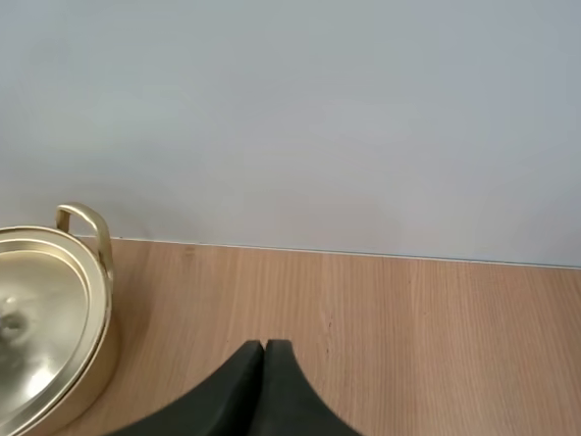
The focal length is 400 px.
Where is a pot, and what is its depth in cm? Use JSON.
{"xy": [49, 336], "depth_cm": 26.8}
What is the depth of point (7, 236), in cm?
30.5
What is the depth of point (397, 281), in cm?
36.7
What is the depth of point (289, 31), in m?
0.204
